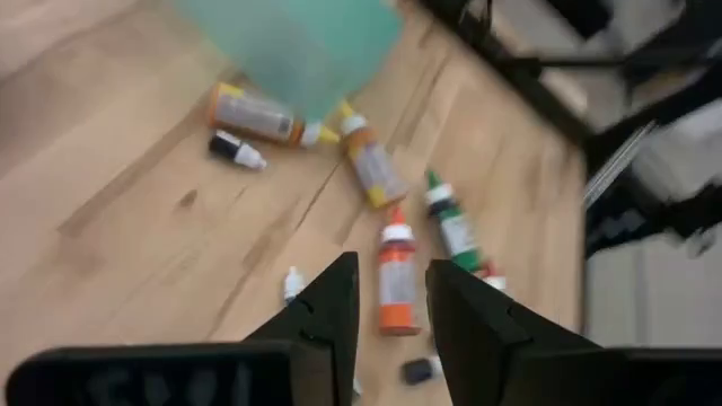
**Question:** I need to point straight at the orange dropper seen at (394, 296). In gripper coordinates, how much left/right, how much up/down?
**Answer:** 0.01 m to the right / 0.12 m down

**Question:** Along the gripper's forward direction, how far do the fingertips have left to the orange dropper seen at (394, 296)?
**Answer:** around 0.17 m

